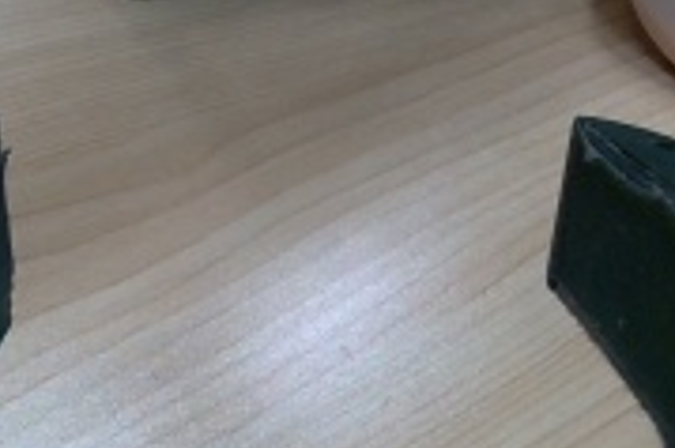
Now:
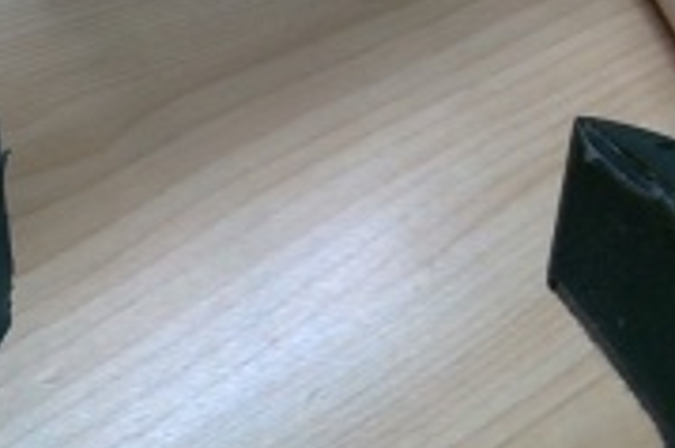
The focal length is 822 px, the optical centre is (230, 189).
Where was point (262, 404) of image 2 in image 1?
[341, 409]
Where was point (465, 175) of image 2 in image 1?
[513, 214]
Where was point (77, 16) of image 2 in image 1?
[162, 48]
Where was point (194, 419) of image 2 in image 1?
[282, 419]
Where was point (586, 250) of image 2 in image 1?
on the gripper
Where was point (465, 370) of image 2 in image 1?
[519, 390]
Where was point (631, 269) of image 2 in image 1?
on the gripper
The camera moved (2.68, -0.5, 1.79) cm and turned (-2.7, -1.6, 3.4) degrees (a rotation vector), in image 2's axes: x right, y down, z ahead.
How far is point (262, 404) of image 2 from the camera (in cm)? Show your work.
Match in image 1: (341, 409)
Lens distortion: small
Without the rotation = (341, 409) rotated by (2.7, 1.6, -3.4) degrees = (375, 361)
Parallax in x = 375 - 262 = 113 px
Pixels from centre = 375 - 230 = 145 px
Depth = (focal length * move right - pixels from centre * move ahead) / parallax = (822 * 2.68 - 145 * 1.79) / 113 = (2202.96 - 259.55) / 113 = 1943.41 / 113 = 17.2 cm
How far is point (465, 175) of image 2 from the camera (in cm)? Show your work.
Match in image 1: (513, 214)
Lens distortion: small
Without the rotation = (513, 214) rotated by (2.7, 1.6, -3.4) degrees = (539, 158)
Parallax in x = 539 - 465 = 74 px
Pixels from centre = 539 - 230 = 309 px
Depth = (focal length * move right - pixels from centre * move ahead) / parallax = (822 * 2.68 - 309 * 1.79) / 74 = (2202.96 - 553.11) / 74 = 1649.85 / 74 = 22.3 cm
